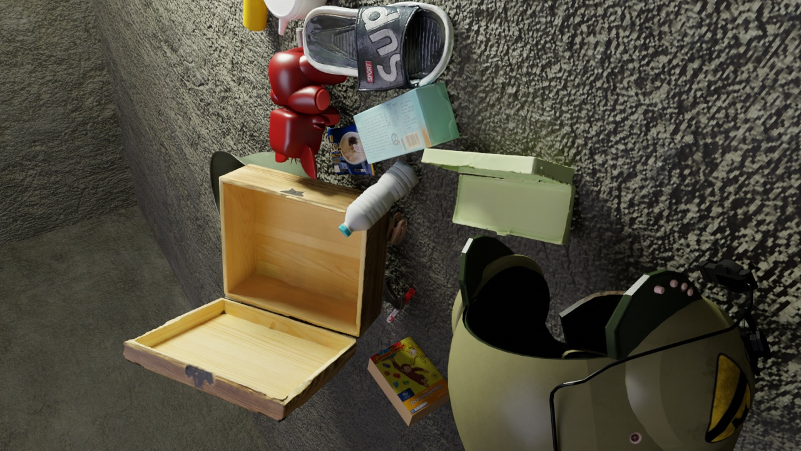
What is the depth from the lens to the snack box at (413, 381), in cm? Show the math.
Edges: (387, 348), (432, 411)
Physical span across the line of sight ≈ 13.6 cm
Span in pixels = √((432 - 387)² + (411 - 348)²) = 77 px
Focal length ≈ 570 px
Depth = focal length · physical span / span in pixels = 570 · 13.6 / 77 = 100.7 cm
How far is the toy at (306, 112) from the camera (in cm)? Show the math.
Edges: (301, 47), (281, 162)
Physical span across the line of sight ≈ 18.9 cm
Span in pixels = √((301 - 281)² + (162 - 47)²) = 117 px
Depth = focal length · physical span / span in pixels = 570 · 18.9 / 117 = 92.1 cm
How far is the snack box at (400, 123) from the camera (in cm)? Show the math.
Edges: (359, 136), (452, 108)
Physical span across the line of sight ≈ 13.3 cm
Span in pixels = √((452 - 359)² + (136 - 108)²) = 97 px
Depth = focal length · physical span / span in pixels = 570 · 13.3 / 97 = 78.2 cm
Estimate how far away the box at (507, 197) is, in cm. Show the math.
Edges: (422, 162), (574, 187)
Physical span across the line of sight ≈ 17.6 cm
Span in pixels = √((574 - 422)² + (187 - 162)²) = 154 px
Depth = focal length · physical span / span in pixels = 570 · 17.6 / 154 = 65.1 cm
